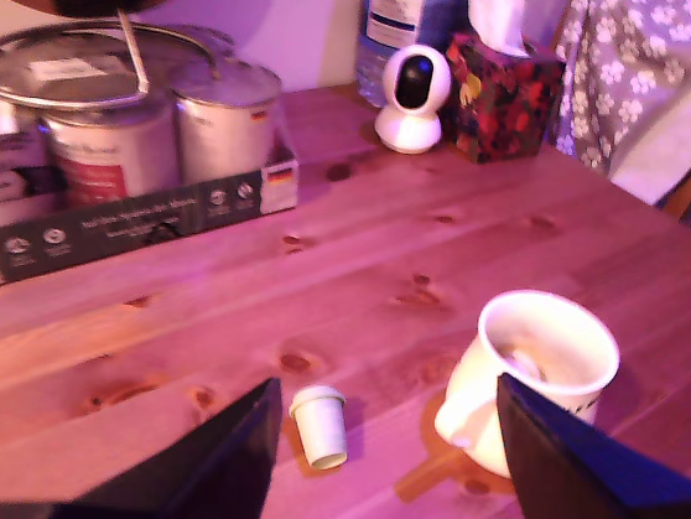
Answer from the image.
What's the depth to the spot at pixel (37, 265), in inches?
17.0in.

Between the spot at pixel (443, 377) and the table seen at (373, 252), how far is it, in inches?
5.7in.

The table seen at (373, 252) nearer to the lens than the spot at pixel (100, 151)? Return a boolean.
False

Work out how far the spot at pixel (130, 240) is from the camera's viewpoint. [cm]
46.7cm.

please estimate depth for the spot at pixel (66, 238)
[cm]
43.2cm.

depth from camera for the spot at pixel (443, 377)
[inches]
16.1in.

